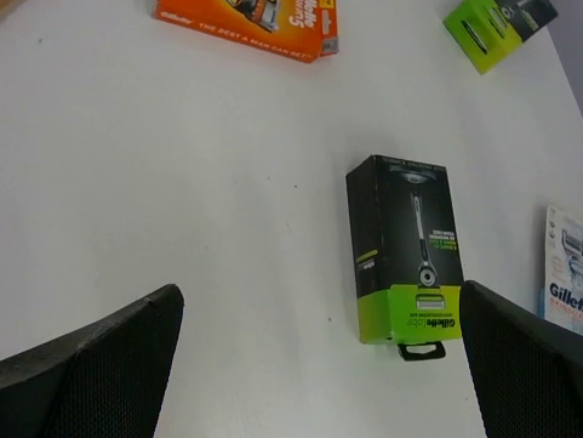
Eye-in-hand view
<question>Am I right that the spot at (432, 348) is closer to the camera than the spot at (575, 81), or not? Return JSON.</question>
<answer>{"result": true}</answer>
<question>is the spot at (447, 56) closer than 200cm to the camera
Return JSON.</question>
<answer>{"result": true}</answer>
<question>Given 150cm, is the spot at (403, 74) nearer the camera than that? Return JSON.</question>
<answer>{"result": true}</answer>
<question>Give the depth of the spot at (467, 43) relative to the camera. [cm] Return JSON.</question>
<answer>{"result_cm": 66.8}</answer>
